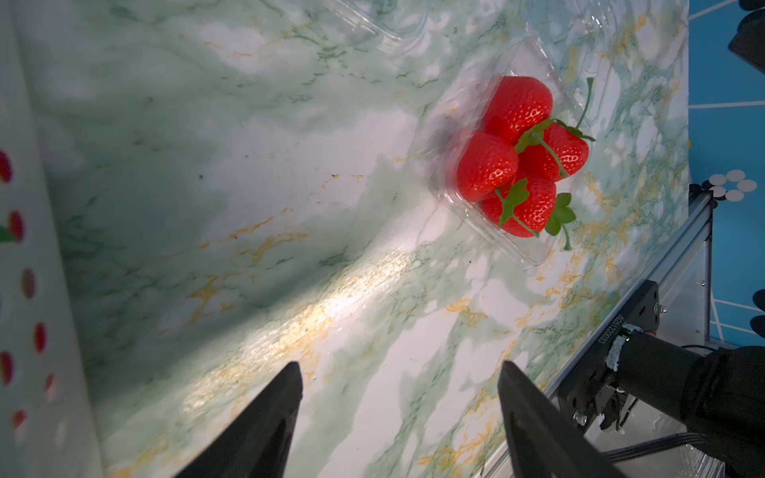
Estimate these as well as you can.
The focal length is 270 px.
[request] Planning a pinch grasp on the strawberry at (487, 166): how wide is it? Give it in inches.
[reply] Around 1.2 inches
